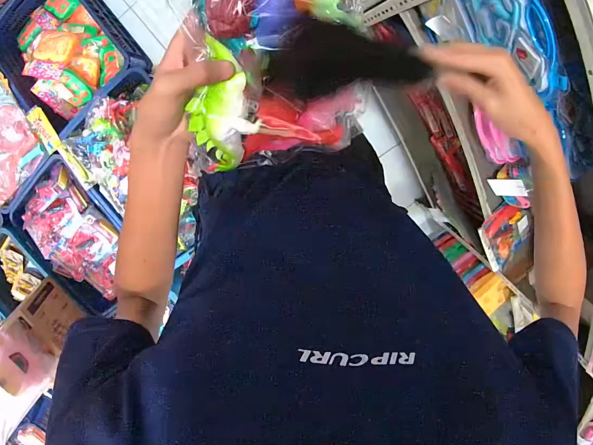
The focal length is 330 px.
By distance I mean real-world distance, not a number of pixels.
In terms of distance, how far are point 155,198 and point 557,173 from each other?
39.3cm

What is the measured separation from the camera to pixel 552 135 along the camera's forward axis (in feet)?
0.78

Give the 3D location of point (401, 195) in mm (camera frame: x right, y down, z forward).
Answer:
(526, -137, 1598)

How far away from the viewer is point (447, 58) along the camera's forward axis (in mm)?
243

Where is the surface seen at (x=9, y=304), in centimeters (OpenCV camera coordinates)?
(-149.6, 42.5, 120.8)

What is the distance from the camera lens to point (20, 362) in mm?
684

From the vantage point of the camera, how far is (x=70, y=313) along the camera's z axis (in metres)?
1.02

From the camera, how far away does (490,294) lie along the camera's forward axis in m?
0.98

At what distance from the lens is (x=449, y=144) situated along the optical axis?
1.06 metres

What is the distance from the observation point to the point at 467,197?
1200mm

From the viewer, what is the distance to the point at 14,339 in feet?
2.40

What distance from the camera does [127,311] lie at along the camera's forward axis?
1.084 ft

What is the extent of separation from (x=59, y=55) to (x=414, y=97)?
123.1 centimetres

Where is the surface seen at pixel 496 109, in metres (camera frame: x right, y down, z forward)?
(0.180, -0.100, 0.243)
